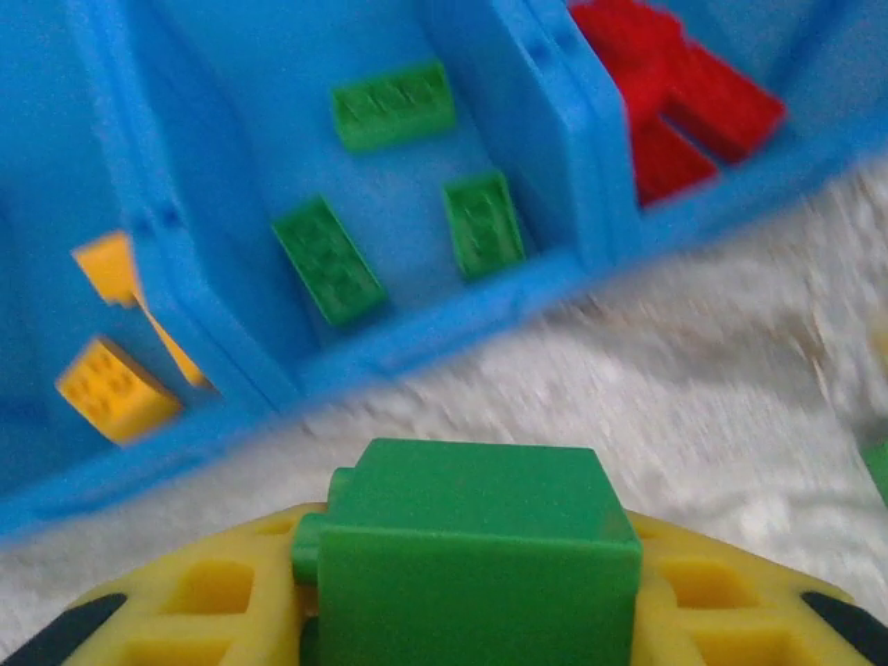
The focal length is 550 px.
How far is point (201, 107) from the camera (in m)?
0.271
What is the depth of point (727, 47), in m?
0.302
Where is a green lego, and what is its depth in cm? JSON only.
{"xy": [451, 554], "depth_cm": 6.2}
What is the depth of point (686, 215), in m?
0.229
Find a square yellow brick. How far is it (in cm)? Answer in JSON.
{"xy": [125, 403], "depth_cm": 27.1}
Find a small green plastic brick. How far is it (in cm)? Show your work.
Pixel: (398, 107)
Opposite edges: (337, 124), (452, 93)
Size in the image = sqrt((452 - 337)**2 + (124 - 93)**2) = 119 px
Actual size ~ 6.5 cm
Depth = focal length * actual size / size in the image = 550 * 6.5 / 119 = 30.0 cm
